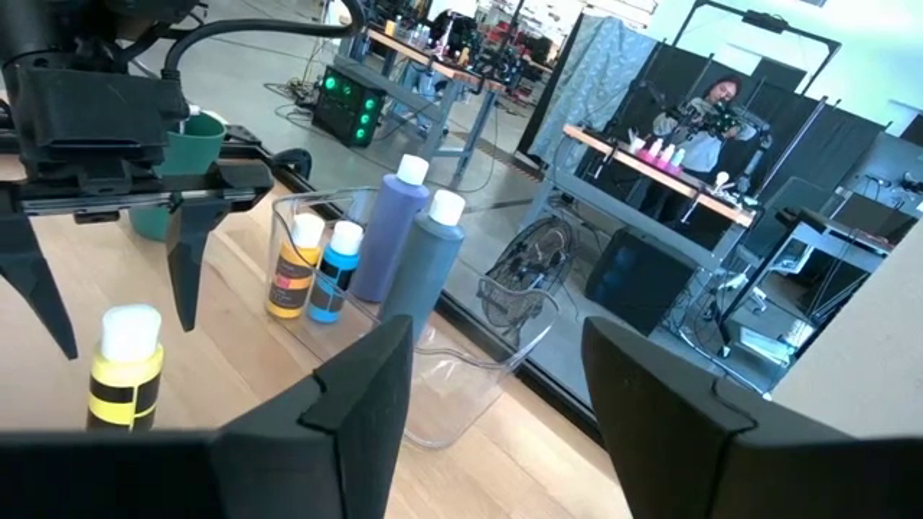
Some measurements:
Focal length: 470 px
Is the yellow paint bottle at (299,257) on the gripper's right or left side? -> left
Along the approach direction, how far is the teal cup past the fingertips (inches)? Roughly is fine. -> 14
What left-right shift would put the TCP in line with the blue bottle at (341,253) (inches)? Roughly is fine. Count right as positive. -> -5
Before grasping the teal cup, does the gripper need to go left? -> Yes
how far forward must the claw go to be level with the blue bottle at (341,253)
(Unit: inches) Roughly is fine. -> 12
